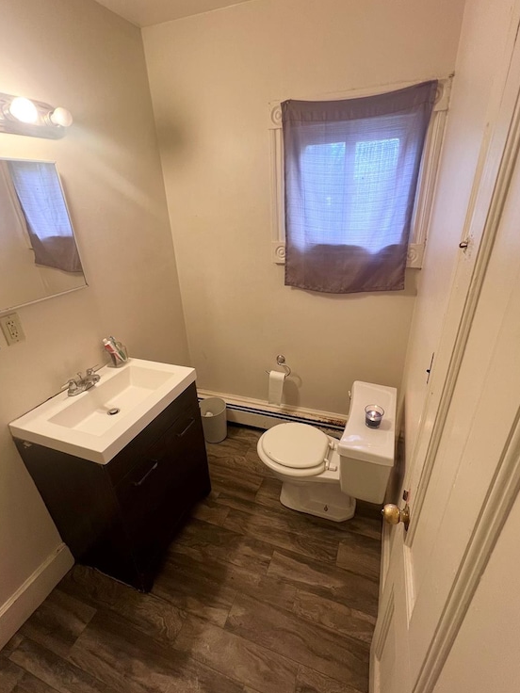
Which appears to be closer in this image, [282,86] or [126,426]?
[126,426]

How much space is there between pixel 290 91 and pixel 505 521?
6.14ft

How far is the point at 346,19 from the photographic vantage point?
137 cm

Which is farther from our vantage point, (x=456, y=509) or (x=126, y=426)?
(x=126, y=426)

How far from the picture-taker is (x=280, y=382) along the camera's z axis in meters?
2.15

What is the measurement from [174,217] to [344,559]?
2146 mm

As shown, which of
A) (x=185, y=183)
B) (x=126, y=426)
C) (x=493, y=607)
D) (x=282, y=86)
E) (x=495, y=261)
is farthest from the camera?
(x=185, y=183)

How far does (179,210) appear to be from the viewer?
6.61 ft

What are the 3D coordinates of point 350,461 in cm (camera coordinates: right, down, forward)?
(39, 49, 137)

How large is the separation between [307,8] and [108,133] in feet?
3.44

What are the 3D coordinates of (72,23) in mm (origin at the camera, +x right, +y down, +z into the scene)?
(-779, -1341, 1340)

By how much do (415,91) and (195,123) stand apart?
1.10m

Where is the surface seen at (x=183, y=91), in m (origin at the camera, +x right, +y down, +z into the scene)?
(-0.41, -1.36, 1.72)

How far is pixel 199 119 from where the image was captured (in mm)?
1746

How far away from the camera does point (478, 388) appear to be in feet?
1.40

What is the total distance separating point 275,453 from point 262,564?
0.52 m

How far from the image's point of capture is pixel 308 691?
116cm

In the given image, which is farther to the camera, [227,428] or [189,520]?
[227,428]

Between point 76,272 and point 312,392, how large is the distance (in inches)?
61.0

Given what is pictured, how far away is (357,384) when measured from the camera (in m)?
1.71

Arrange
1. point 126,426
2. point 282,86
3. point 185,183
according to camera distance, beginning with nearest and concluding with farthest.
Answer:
point 126,426 → point 282,86 → point 185,183

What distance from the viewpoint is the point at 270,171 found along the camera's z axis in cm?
172

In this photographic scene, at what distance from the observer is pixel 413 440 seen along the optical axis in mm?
1131
